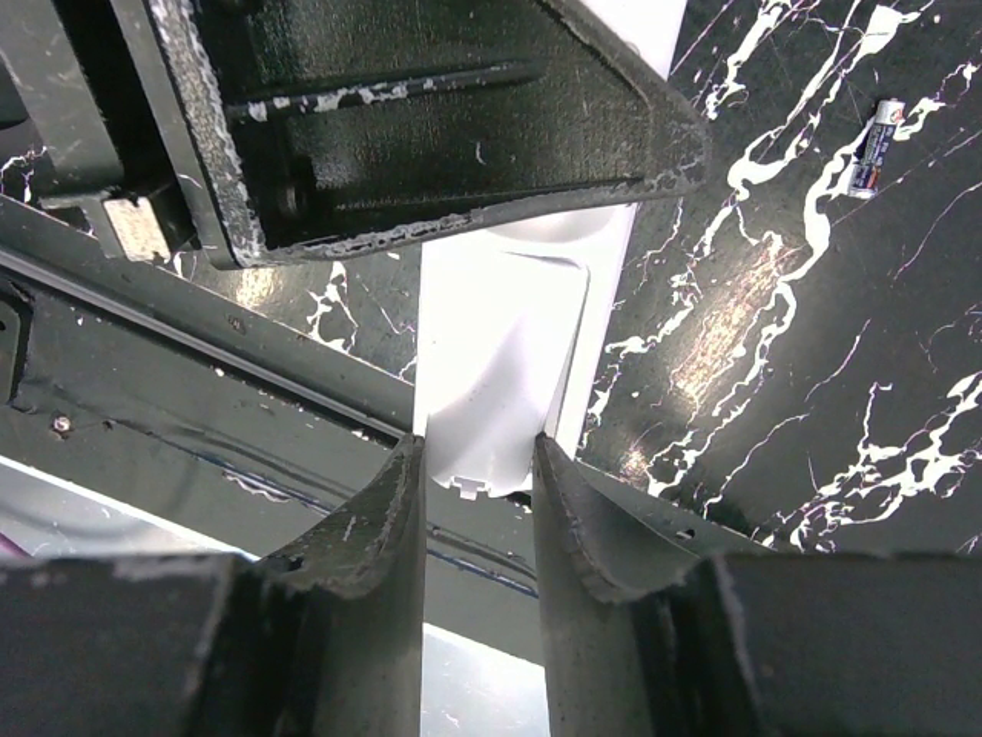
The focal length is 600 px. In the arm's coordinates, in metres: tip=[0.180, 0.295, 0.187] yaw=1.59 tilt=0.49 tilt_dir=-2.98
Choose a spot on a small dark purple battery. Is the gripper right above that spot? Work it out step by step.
Small dark purple battery: at (867, 172)
Going straight down, the gripper lands at: (489, 453)
Error right in the picture ≈ 0.160 m
Error up in the picture ≈ 0.055 m
Picture right, in the arm's axes = (cos(yaw), sin(yaw)) = (cos(1.59), sin(1.59)) = (-0.019, 1.000)
Picture up, in the arm's axes = (-sin(yaw), cos(yaw)) = (-1.000, -0.019)
Move = error right × picture right + error up × picture up = 0.160 × (-0.019, 1.000) + 0.055 × (-1.000, -0.019) = (-0.058, 0.159) m
New position = tip + move = (0.180, 0.295) + (-0.058, 0.159) = (0.122, 0.454) m
Length of the move = √((-0.058)² + 0.159²) = 0.169 m
Lined up (within 0.02 m)? 0.169 ≥ 0.02, so no
